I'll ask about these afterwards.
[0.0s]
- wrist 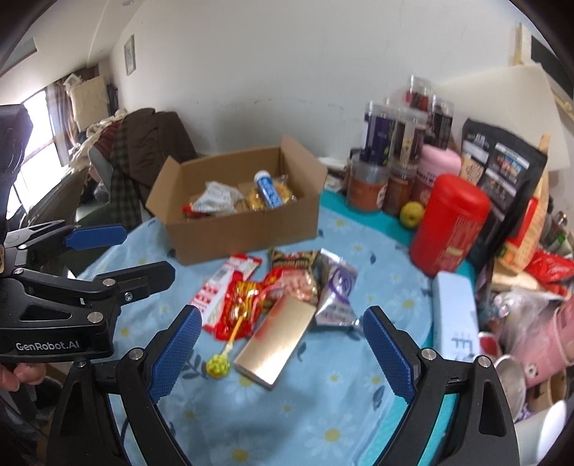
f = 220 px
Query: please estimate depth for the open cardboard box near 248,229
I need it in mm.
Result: 315
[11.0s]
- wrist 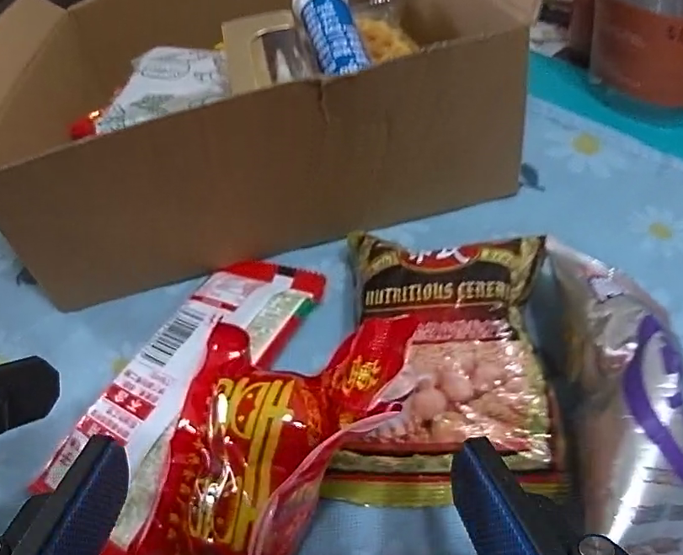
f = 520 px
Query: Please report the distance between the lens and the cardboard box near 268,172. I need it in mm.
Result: 192
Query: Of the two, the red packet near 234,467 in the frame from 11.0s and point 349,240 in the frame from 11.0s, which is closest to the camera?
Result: red packet near 234,467 in the frame from 11.0s
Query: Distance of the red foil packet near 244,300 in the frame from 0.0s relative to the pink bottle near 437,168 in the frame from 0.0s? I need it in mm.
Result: 406
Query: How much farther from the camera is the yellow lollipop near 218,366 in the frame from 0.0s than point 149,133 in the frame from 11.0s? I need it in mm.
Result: 35
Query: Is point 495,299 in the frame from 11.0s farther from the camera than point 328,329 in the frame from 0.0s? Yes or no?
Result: no
